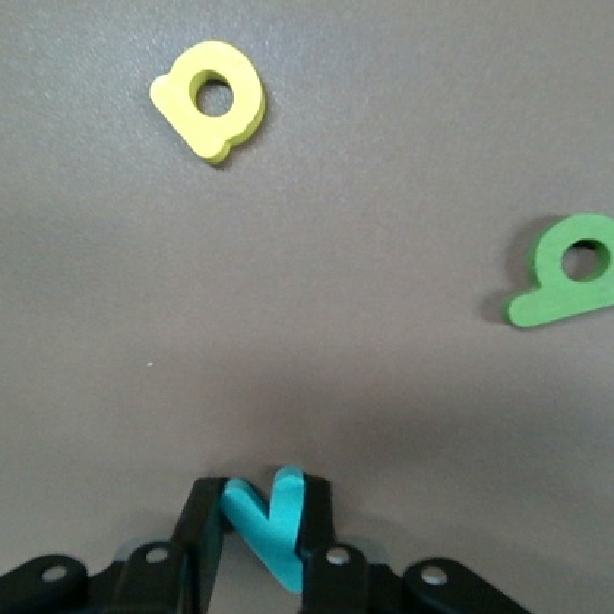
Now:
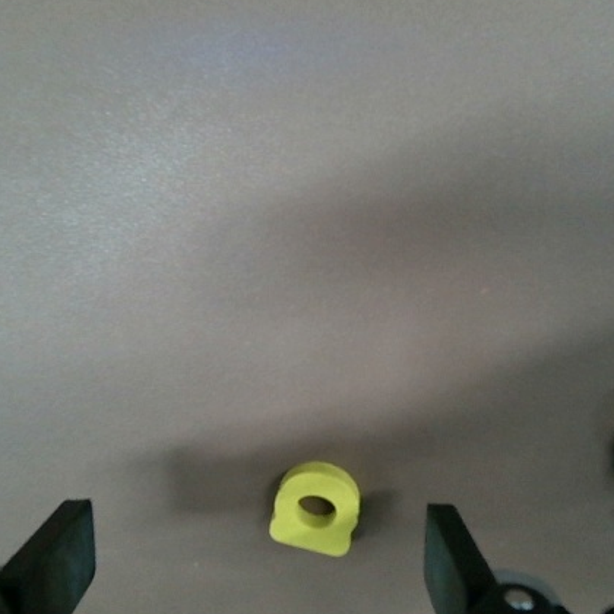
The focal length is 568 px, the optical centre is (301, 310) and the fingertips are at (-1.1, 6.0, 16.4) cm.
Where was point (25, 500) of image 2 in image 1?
out of view
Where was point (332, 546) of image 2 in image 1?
[204, 142]
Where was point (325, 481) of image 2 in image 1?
[235, 61]
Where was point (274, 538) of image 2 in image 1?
[151, 95]
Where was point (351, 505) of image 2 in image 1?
[249, 109]
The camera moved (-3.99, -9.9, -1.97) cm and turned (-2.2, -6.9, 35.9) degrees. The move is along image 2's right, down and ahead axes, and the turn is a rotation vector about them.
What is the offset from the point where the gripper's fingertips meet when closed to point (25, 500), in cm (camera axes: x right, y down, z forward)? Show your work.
Same point in image 1: out of view, so can't triangulate
Depth by eye ≈ 18.1 cm
Right of the camera = (x - centre x) * depth / focal length = (25 - 301) * 18.1 / 568 = -8.8 cm
Down from the camera = (y - centre y) * depth / focal length = (500 - 310) * 18.1 / 568 = 6.1 cm
From the fingertips = (right, down, depth) - fingertips = (-8.8, 6.1, 18.1) - (-1.1, 6.0, 16.4) = (-7.7, 0.1, 1.7) cm
Between the fingers? no
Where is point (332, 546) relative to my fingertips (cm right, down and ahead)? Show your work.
Same point in image 1: (204, 142)
Lens distortion: small
With the camera's turn undone = (204, 142) rotated by (2.2, 6.9, -35.9) degrees = (183, 191)
Shift in y = 191 - 546 = -355 px
Pixels from centre = 191 - 310 = -119 px
Depth = (focal length * move down - pixels from centre * move ahead) / shift = (568 * (-9.9) - (-119) * (-1.97)) / (-355) = (-5623.2 - 234.43) / (-355) = -5857.63 / (-355) = 16.5 cm
Right of the camera = (x - centre x) * depth / focal length = (332 - 301) * 16.5 / 568 = 0.9 cm
Down from the camera = (y - centre y) * depth / focal length = (546 - 310) * 16.5 / 568 = 6.9 cm
From the fingertips = (right, down, depth) - fingertips = (0.9, 6.9, 16.5) - (-1.1, 6.0, 16.4) = (2.0, 0.9, 0.1) cm
Between the fingers? yes
